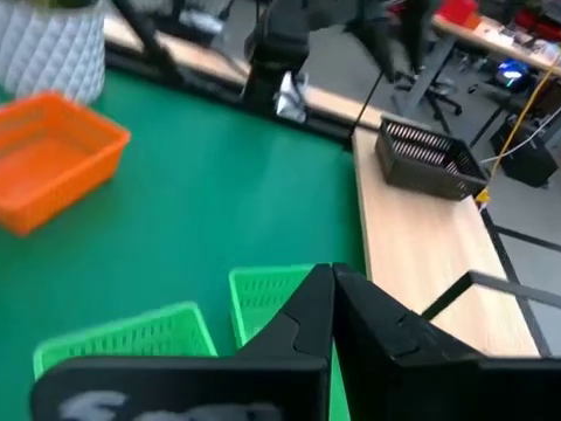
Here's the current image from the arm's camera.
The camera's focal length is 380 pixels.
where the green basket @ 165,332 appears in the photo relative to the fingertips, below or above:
below
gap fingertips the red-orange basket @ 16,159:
17 inches
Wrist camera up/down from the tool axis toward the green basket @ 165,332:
down
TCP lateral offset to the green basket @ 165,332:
4 inches to the left
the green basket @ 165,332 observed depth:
12 inches
